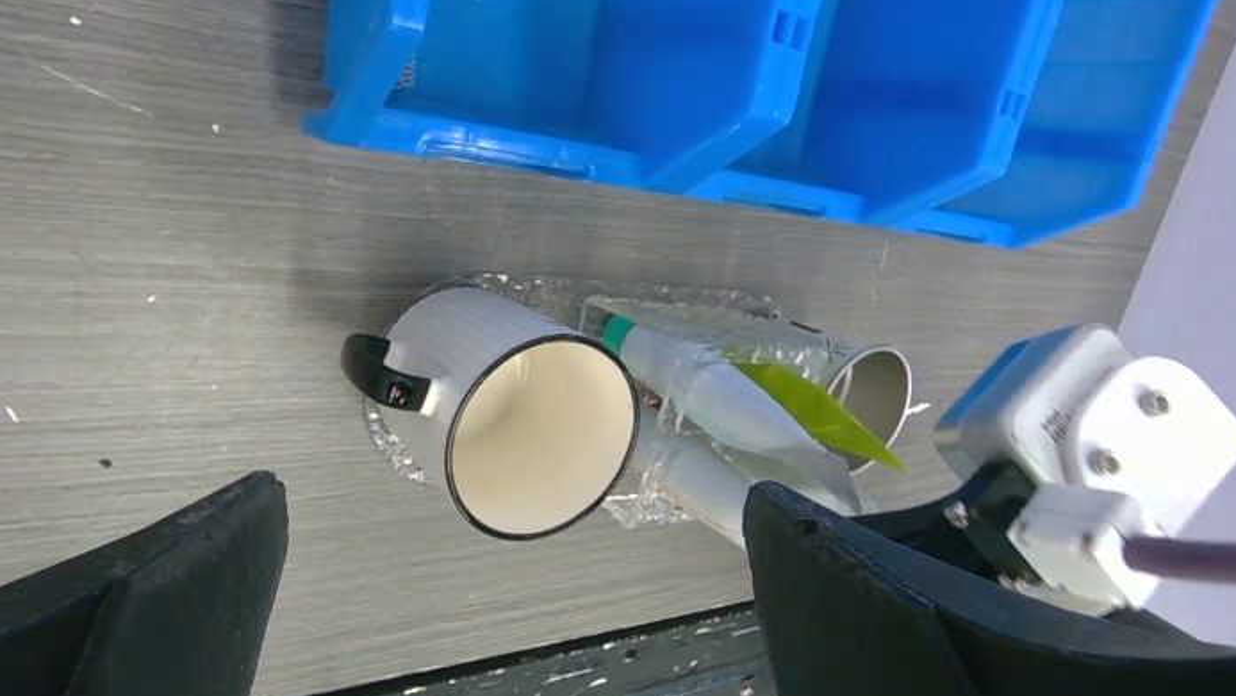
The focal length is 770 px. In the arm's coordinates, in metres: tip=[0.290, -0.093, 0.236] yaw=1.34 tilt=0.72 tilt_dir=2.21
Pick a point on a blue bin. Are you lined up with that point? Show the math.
Blue bin: pixel (607, 74)
Spot straight below the gripper: (266, 291)
Error right in the image ≈ 0.160 m
Error up in the image ≈ 0.090 m
Image right, in the arm's axes = (cos(yaw), sin(yaw)) = (cos(1.34), sin(1.34)) = (0.229, 0.973)
Image up, in the arm's axes = (-sin(yaw), cos(yaw)) = (-0.973, 0.229)
Move = error right · image right + error up · image up = 0.160 · (0.229, 0.973) + 0.090 · (-0.973, 0.229) = (-0.051, 0.176) m
Goal = tip + move = (0.290, -0.093) + (-0.051, 0.176) = (0.239, 0.083) m
Length of the move = √((-0.051)² + 0.176²) = 0.183 m
Lined up (within 0.02 m)? 0.183 ≥ 0.02, so no
